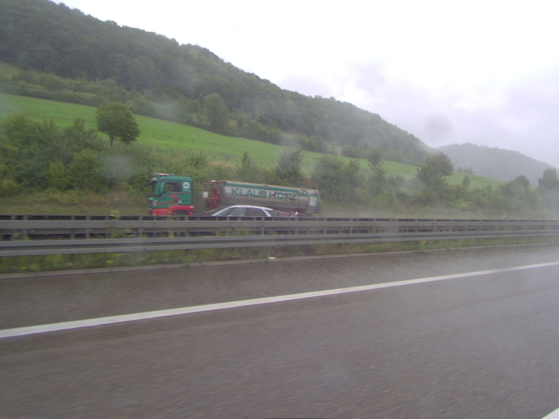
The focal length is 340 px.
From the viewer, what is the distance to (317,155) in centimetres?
4762

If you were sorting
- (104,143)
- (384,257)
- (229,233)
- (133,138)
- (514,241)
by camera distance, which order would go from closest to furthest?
(229,233), (384,257), (514,241), (104,143), (133,138)

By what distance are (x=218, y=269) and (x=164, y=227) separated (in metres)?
2.61

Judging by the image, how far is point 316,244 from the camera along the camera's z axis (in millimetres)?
11617

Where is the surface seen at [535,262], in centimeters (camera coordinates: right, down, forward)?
(800, 159, 1028)

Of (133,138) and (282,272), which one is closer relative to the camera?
(282,272)

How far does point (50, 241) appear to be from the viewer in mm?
7991

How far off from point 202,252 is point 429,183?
168ft

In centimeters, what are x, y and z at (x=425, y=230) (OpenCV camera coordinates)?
(606, 82, 1388)

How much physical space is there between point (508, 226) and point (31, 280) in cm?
2061

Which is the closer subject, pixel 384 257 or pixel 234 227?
pixel 234 227

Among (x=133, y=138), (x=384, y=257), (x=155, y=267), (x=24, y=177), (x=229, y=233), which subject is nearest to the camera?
(x=155, y=267)

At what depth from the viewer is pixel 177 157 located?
35.3m

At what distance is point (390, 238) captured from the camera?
1301 cm

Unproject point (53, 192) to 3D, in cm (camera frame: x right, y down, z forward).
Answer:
(-1731, -123, 2762)

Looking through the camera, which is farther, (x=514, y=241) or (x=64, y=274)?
(x=514, y=241)

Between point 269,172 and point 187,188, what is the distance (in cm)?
1910

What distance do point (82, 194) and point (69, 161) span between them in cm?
299

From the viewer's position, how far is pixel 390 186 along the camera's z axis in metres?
48.0

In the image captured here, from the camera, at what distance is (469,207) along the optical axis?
182 ft

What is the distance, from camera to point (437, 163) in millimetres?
59086

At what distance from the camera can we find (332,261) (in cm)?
1161

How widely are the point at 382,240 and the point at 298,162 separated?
27.8m
